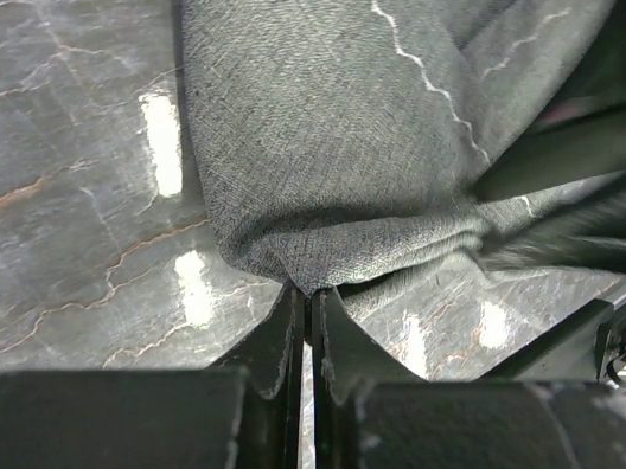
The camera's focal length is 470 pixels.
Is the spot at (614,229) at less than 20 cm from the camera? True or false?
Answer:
True.
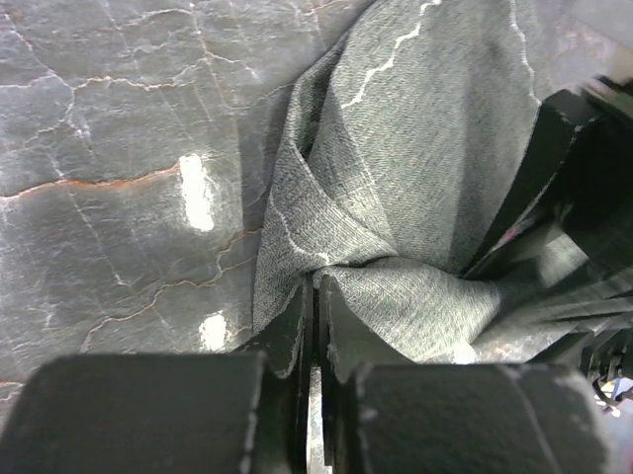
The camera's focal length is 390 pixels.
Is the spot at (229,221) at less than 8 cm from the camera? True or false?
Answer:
False.
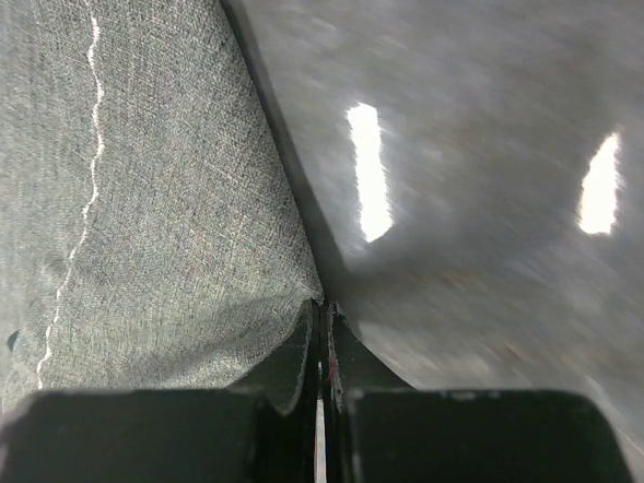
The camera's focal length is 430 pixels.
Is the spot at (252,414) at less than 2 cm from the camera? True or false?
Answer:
False.
